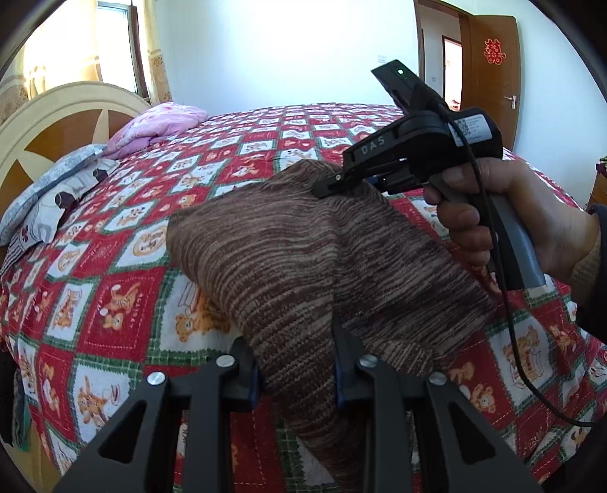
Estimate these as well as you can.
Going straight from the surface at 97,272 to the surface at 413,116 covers 12.5in.
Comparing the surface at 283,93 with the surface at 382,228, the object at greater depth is the surface at 283,93.
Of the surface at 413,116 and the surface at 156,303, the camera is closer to the surface at 413,116.
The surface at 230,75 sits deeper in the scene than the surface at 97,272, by 49.7in.
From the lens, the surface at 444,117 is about 4.7in away.
